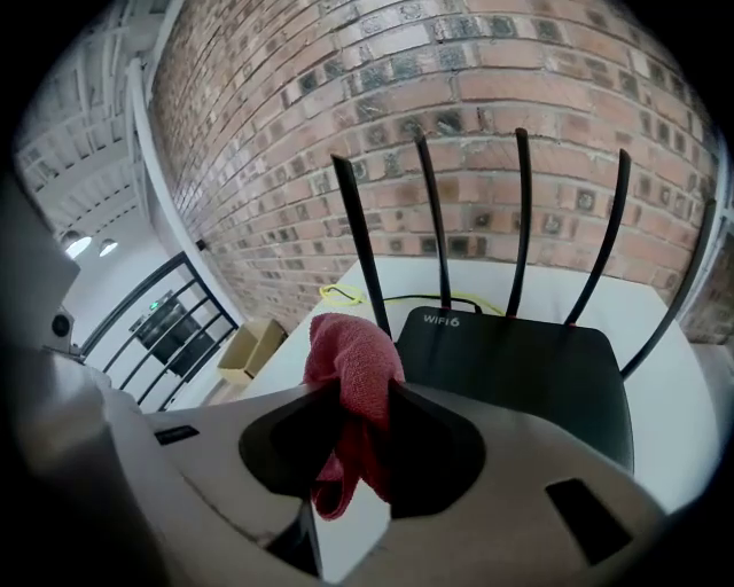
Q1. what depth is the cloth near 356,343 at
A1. Roughly 10.3 cm from the viewpoint.

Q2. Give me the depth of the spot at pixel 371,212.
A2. Somewhere near 39.5 cm.

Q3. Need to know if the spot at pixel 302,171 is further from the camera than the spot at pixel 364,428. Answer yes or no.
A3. Yes

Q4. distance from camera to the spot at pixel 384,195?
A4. Looks like 35.4 cm.

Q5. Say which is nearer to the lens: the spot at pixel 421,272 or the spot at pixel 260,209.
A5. The spot at pixel 421,272, it seems.

